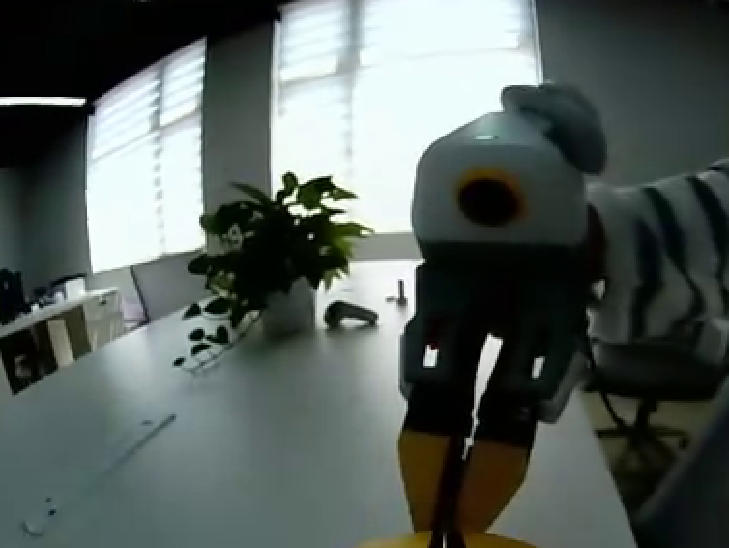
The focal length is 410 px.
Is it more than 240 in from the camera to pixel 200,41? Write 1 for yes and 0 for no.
0
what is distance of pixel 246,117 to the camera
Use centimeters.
274.7 cm
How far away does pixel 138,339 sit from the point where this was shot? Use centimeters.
103.3 cm
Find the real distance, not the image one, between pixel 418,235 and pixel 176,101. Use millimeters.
3663 mm
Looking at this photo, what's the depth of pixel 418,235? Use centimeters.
18.3 cm
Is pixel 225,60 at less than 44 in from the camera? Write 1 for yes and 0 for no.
0
